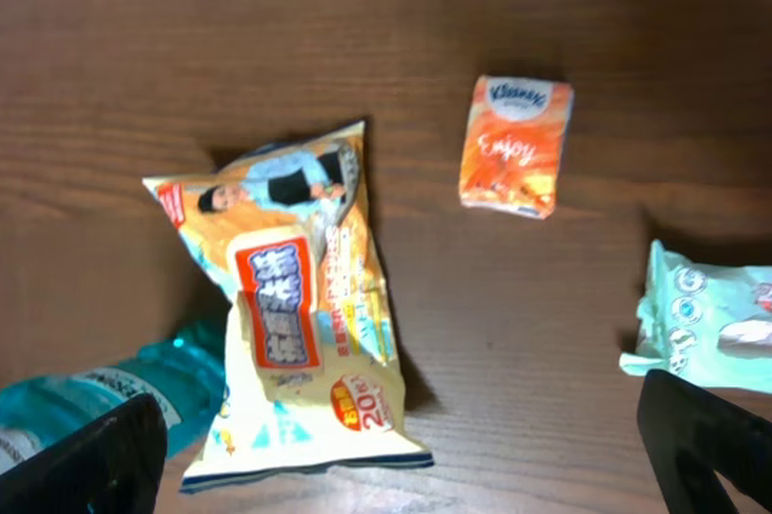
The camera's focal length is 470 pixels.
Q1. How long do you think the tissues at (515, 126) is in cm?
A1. 7.4 centimetres.

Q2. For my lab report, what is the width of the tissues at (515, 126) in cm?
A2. 5.2 centimetres.

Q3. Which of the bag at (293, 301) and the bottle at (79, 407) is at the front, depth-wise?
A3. The bottle.

